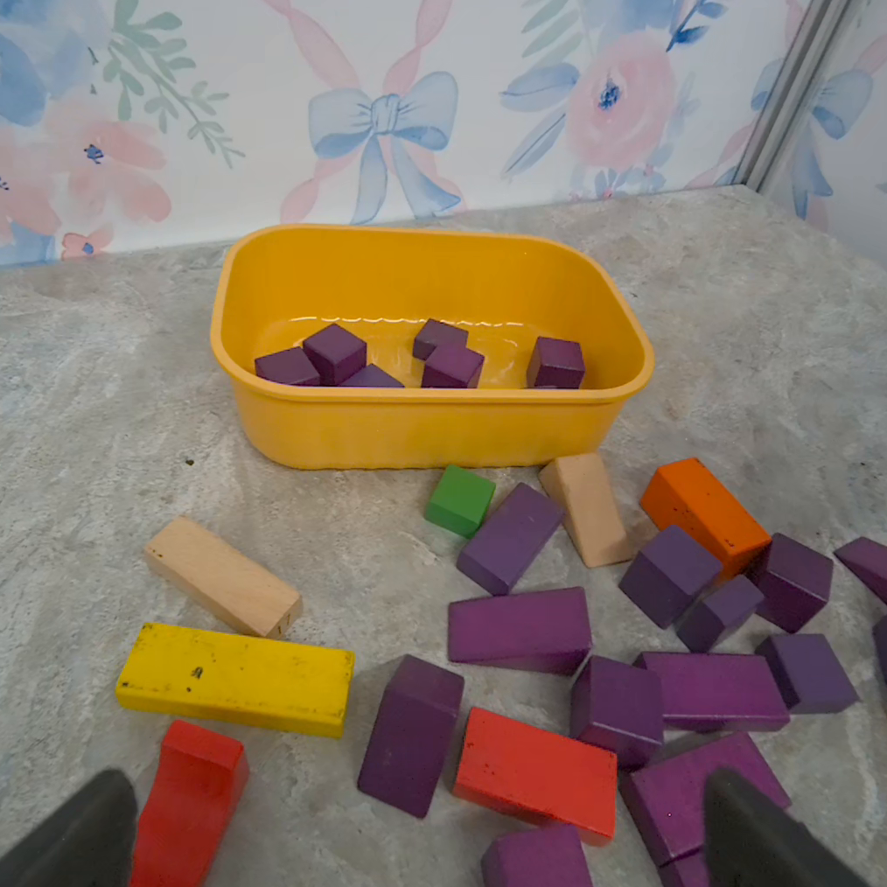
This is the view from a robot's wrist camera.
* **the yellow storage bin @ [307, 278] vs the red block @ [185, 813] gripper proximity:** the red block
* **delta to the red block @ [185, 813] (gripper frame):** left by 8.2 centimetres / down by 10.7 centimetres / forward by 6.7 centimetres
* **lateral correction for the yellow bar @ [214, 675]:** left
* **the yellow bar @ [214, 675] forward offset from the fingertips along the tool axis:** 11.1 centimetres
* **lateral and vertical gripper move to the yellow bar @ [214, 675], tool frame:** left by 8.3 centimetres / down by 9.2 centimetres
